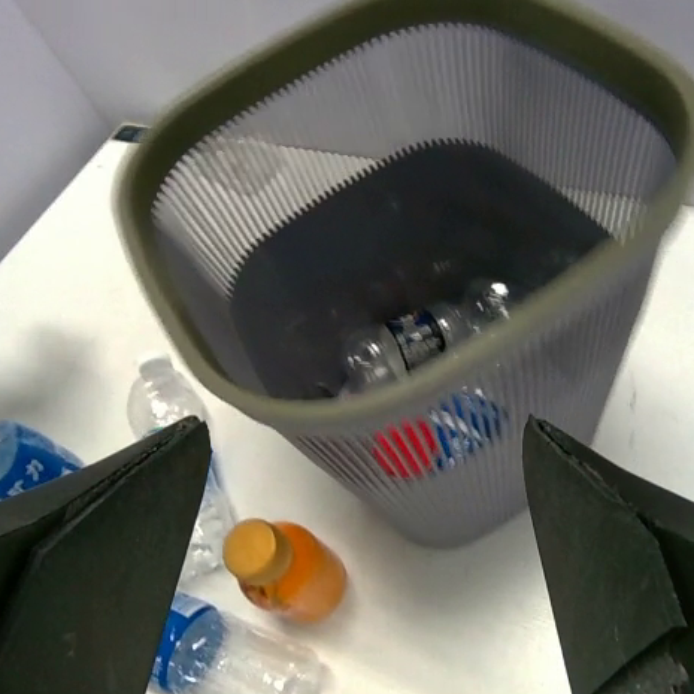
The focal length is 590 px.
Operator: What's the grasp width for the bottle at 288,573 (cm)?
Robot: I'd say 5.9 centimeters.
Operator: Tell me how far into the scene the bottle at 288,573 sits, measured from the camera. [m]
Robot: Close to 0.397 meters.
